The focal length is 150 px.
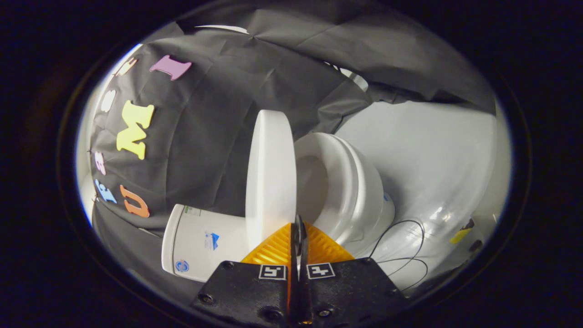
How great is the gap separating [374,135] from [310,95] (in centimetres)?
53.3

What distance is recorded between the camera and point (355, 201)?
0.738 ft

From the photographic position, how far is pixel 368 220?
244 millimetres

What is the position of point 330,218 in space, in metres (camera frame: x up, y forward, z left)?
(-0.104, 0.234, -0.061)

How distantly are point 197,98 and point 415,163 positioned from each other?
1.277 m

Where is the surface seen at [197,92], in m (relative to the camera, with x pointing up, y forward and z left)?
(0.541, 0.658, 0.626)

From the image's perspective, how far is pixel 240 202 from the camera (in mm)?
1110

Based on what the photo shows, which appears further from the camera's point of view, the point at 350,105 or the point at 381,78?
the point at 350,105

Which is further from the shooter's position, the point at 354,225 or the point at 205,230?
the point at 205,230

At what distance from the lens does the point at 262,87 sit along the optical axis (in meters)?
0.829

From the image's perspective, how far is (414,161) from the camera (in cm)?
50.6

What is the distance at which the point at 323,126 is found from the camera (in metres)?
1.107

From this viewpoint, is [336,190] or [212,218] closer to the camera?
[336,190]

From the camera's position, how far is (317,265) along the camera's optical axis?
6.7 cm

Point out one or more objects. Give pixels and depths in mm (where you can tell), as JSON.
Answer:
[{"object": "lid", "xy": [269, 175]}, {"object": "glossy white floor", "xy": [437, 151]}, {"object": "thin black cable", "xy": [423, 234]}, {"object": "seat", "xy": [339, 181], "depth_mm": 249}, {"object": "tank", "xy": [200, 243], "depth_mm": 342}]

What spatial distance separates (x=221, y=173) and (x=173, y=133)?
1.592 feet

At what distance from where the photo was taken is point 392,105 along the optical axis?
702 mm

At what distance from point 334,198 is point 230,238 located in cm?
43.6
